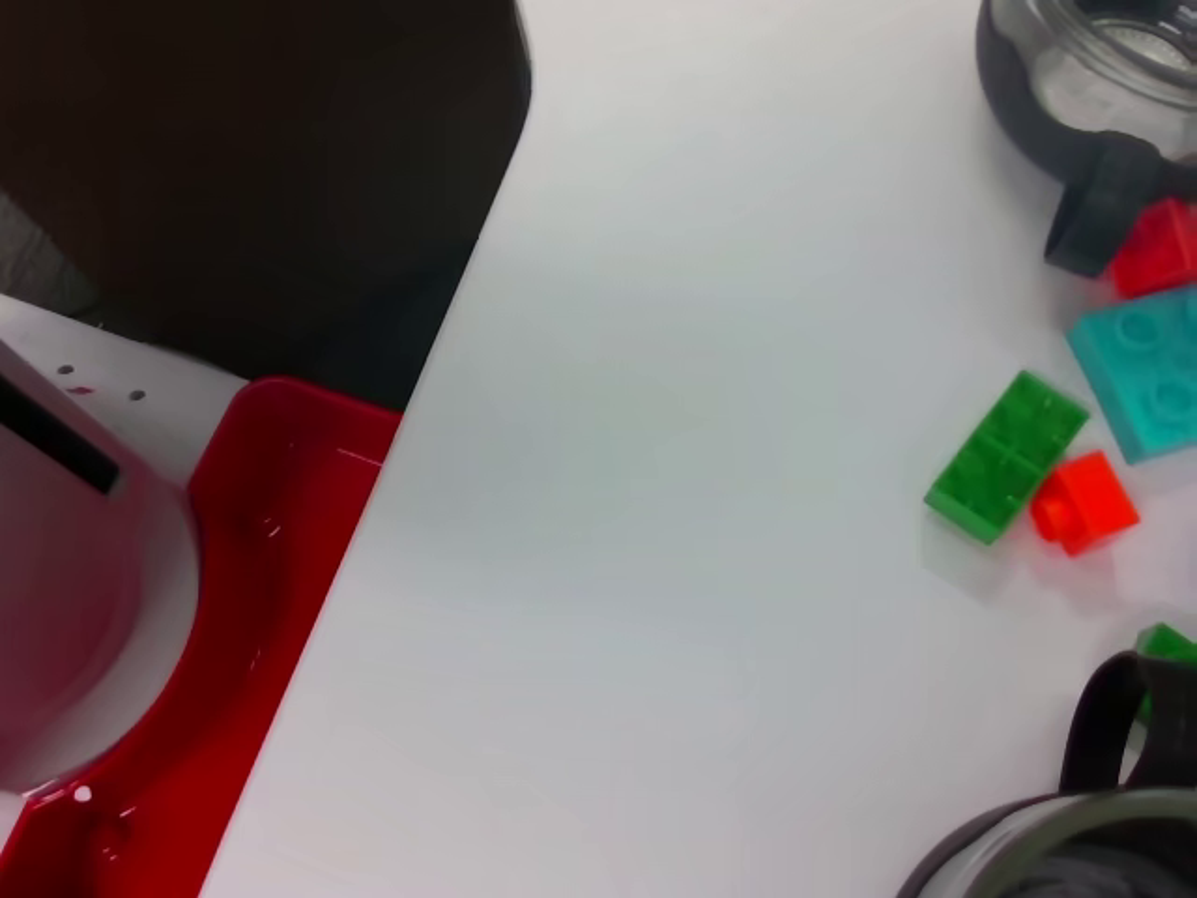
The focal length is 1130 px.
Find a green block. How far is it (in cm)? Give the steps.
Pixel: (1009, 455)
Edges: (956, 525), (1058, 389)
Size in the image = √((1058 - 956)² + (525 - 389)²) = 170 px
Physical size ≈ 3.4 cm
Depth = focal length × physical size / size in the image = 1130 × 3.4 / 170 = 22.6 cm
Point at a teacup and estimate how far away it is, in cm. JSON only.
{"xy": [1095, 64], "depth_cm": 21.4}
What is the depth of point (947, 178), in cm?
25.7
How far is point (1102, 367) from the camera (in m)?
0.23
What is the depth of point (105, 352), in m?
0.82
